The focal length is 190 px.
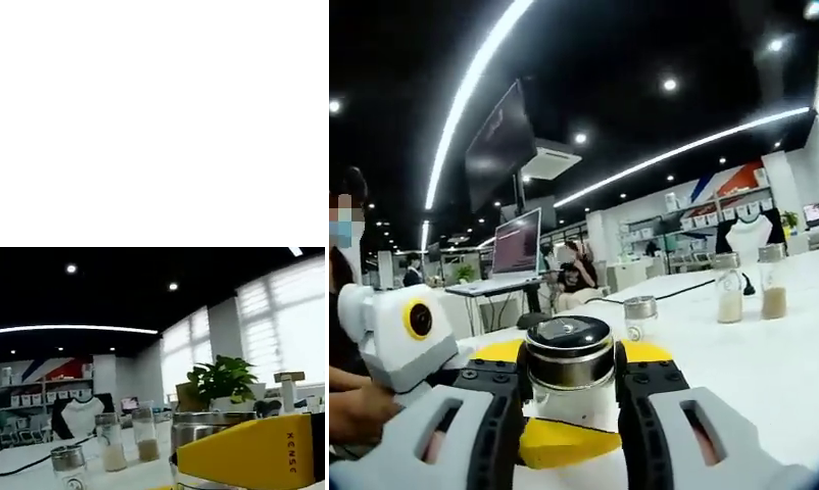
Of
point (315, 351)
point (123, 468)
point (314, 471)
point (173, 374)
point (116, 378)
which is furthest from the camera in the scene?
point (116, 378)

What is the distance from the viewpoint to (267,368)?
2.31m

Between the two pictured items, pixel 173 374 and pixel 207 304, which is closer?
pixel 207 304

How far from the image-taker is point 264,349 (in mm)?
2367

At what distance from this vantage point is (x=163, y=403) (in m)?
4.53

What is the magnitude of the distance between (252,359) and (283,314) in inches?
31.95

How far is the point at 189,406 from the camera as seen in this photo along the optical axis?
44.41 inches

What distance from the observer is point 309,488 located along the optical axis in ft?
0.45

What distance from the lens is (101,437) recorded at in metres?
0.36

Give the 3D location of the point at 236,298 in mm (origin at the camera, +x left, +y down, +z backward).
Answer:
(-1128, -1207, -2853)

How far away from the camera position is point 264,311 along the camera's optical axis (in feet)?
7.90

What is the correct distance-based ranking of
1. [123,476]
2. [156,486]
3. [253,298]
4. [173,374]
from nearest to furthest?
[156,486] < [123,476] < [253,298] < [173,374]

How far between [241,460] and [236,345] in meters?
2.96

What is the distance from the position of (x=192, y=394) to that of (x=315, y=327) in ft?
6.35

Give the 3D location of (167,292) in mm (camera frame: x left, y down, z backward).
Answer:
(-15, -1465, -3478)

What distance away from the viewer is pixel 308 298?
182.3 cm

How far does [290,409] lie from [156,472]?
93.2 centimetres

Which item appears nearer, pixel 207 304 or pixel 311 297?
pixel 311 297

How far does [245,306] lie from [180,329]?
5.491 feet

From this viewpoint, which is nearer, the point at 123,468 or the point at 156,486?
the point at 156,486

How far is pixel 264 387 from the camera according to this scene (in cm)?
135.4

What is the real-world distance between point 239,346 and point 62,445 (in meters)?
2.64

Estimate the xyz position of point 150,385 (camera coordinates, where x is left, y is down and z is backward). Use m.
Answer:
(0.327, 0.455, -5.063)
